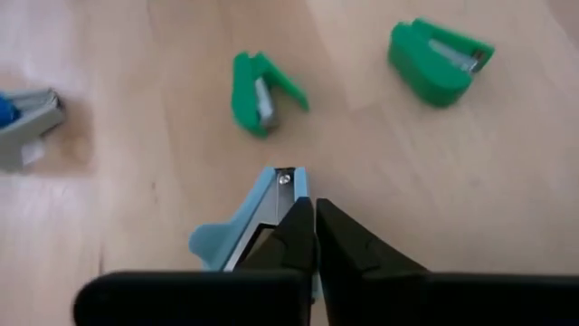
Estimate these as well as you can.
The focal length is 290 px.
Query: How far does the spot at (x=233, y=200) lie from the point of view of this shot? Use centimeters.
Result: 13.6 cm
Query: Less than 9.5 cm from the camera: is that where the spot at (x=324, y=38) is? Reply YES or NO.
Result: NO
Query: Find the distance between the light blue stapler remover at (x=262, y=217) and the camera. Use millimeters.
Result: 118 mm
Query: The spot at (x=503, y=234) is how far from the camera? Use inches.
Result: 4.2 in
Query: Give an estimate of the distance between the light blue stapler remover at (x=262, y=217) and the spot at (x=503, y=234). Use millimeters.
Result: 90 mm
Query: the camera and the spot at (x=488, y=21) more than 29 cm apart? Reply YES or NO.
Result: NO
